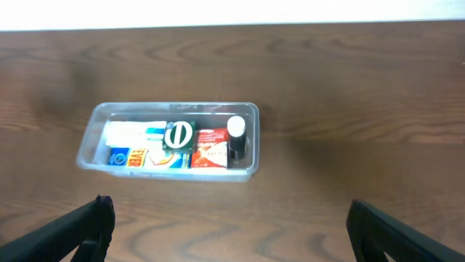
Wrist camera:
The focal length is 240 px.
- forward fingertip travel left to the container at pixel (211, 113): 37 centimeters
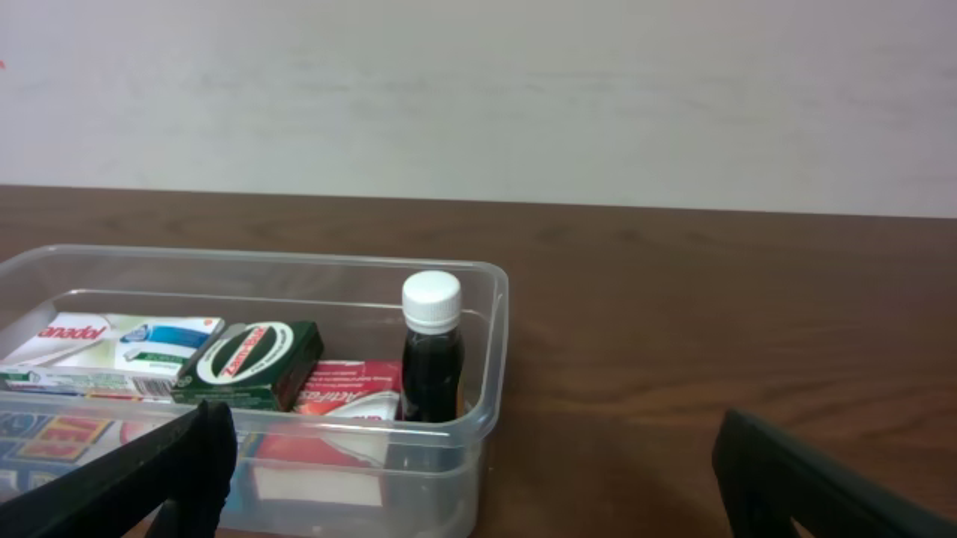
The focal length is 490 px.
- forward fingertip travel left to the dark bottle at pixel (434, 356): 13 centimeters
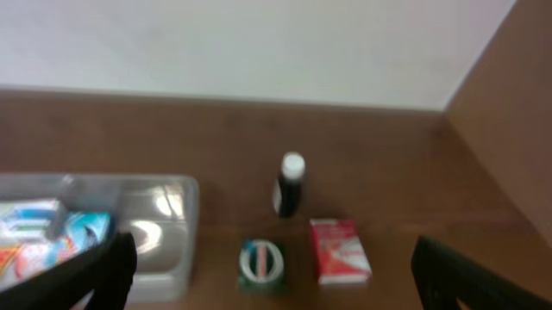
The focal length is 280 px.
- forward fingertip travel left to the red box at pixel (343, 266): 20 centimeters
